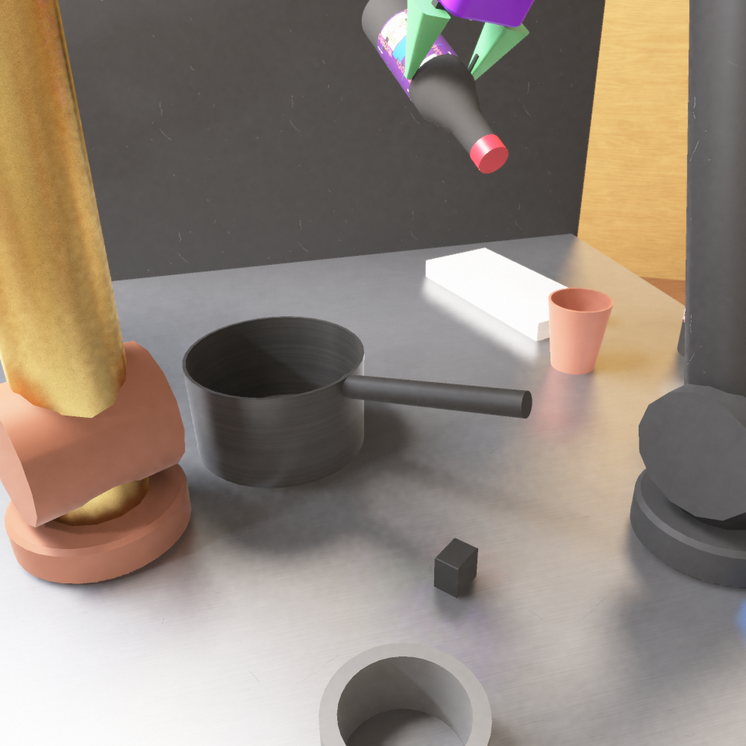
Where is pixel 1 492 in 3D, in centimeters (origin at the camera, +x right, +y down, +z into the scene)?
(-33.7, 10.9, 67.6)

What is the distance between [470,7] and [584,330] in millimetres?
354

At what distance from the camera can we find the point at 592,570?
57.7cm

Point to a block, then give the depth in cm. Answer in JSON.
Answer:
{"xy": [455, 567], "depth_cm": 54.1}

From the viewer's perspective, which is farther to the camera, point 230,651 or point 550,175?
point 550,175

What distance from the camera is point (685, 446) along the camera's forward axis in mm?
542

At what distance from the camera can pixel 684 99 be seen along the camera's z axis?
8.523ft

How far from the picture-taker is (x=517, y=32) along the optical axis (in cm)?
69.3

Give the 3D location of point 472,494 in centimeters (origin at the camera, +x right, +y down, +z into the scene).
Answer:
(8.9, 10.8, 66.2)

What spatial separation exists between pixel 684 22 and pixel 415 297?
2.04 meters

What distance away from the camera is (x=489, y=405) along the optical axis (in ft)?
1.90

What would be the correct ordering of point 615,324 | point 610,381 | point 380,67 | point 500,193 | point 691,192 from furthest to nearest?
point 500,193, point 380,67, point 615,324, point 610,381, point 691,192

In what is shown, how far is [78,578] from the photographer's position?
1.857 feet

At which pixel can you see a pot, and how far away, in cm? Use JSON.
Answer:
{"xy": [305, 420], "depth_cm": 64.6}

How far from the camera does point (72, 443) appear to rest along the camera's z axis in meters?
0.53

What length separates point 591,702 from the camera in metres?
0.47

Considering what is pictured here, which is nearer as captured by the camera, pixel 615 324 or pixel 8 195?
pixel 8 195

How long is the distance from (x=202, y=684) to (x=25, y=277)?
290 millimetres

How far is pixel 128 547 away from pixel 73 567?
0.04 m
